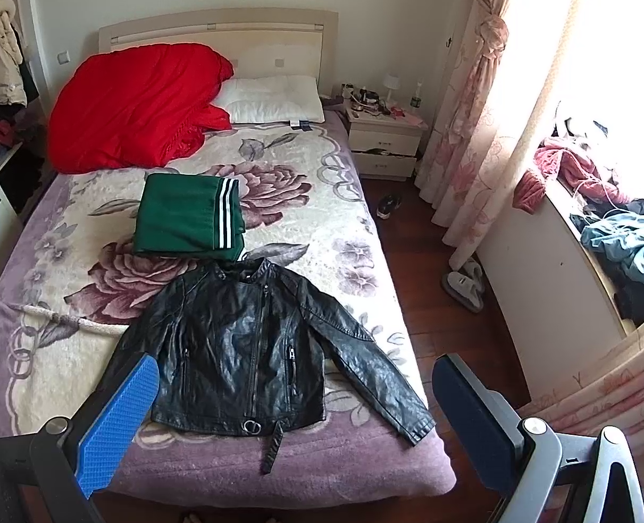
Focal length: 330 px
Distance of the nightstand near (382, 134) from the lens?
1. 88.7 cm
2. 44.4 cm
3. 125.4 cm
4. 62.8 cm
3
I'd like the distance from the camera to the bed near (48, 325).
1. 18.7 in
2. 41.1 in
1
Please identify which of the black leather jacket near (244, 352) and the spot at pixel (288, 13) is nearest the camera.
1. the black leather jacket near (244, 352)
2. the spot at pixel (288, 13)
1
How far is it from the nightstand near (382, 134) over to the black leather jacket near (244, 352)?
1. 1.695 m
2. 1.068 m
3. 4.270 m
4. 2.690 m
2
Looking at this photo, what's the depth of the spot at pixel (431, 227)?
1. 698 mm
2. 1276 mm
2
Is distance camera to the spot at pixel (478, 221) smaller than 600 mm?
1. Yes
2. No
2
